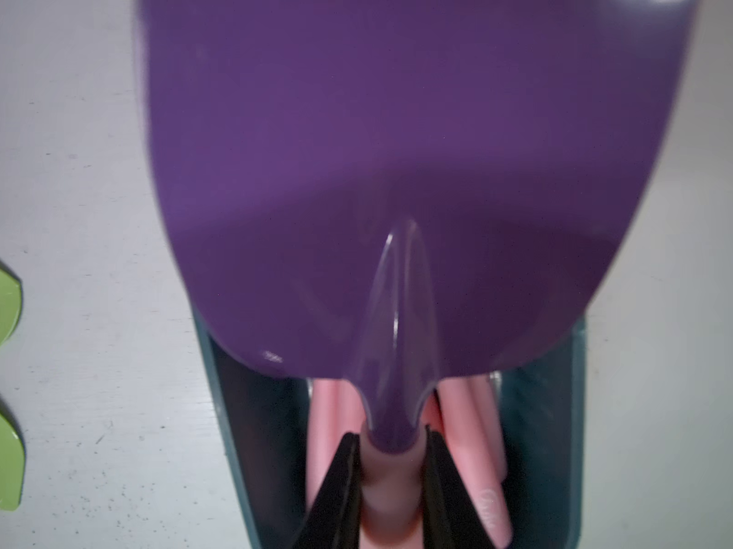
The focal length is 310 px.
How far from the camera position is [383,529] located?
0.08 metres

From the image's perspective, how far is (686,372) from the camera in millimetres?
186

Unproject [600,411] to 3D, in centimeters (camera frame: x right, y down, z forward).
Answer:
(15.8, 8.7, 19.8)

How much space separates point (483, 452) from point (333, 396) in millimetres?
84

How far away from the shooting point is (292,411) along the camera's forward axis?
201 millimetres

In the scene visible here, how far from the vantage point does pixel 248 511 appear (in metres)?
0.16

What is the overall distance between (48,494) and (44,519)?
0.080 feet

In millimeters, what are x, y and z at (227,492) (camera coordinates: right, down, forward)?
(-104, 155, 243)

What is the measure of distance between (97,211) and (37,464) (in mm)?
196

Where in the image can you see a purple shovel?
[389,165]

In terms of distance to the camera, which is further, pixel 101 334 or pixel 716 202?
pixel 101 334

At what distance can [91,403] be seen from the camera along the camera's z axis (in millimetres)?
238

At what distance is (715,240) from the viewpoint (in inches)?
6.66

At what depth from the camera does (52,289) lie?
0.22m

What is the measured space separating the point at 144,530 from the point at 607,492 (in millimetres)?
352

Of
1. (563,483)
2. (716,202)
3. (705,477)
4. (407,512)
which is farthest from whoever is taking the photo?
(705,477)

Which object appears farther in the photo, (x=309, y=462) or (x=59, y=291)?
(x=59, y=291)

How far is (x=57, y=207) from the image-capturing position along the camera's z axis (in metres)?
0.21
